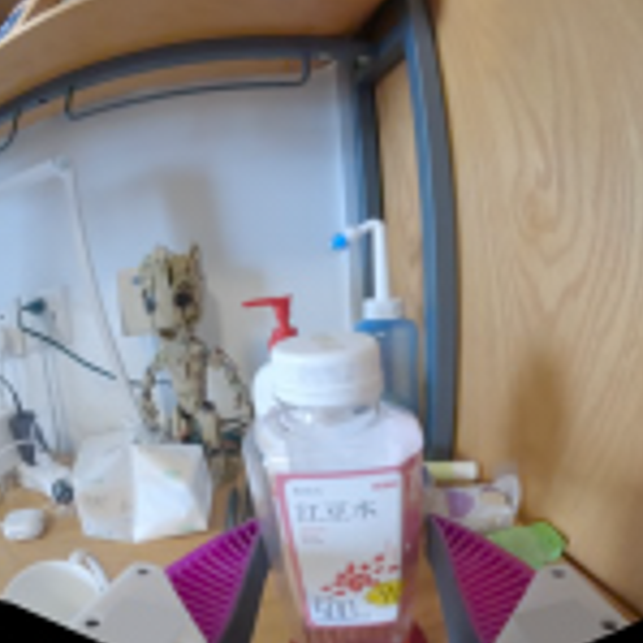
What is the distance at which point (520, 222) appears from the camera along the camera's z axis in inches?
9.88

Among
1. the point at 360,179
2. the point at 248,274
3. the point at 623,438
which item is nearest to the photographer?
the point at 623,438

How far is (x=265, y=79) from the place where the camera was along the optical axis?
0.448 meters

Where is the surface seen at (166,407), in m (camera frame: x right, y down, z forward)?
(-0.185, 0.096, 0.411)

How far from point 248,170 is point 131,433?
0.383 m

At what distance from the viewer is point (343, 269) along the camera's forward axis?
20.61 inches

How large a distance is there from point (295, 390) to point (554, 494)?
244 mm

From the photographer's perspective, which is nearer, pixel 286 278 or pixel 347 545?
pixel 347 545

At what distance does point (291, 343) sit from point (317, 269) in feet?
1.285

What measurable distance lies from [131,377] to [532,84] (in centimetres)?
53.7

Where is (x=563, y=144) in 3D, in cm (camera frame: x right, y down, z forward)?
(15.8, -12.7, 19.4)

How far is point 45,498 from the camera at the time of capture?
0.320 metres

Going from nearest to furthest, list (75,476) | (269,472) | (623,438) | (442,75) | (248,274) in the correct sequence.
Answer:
(269,472) → (623,438) → (442,75) → (75,476) → (248,274)

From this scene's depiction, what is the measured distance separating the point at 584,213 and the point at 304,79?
0.325m

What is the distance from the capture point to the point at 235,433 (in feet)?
1.339

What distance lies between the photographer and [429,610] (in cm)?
18.9

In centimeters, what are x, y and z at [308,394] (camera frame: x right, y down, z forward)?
(-0.4, 2.3, 11.6)

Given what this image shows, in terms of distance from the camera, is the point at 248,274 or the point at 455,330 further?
the point at 248,274

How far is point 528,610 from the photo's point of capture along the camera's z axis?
0.209 feet

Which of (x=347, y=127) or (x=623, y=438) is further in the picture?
(x=347, y=127)

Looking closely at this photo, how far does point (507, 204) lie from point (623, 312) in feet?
0.421

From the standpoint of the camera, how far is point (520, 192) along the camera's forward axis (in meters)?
0.245

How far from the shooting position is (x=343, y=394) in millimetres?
116
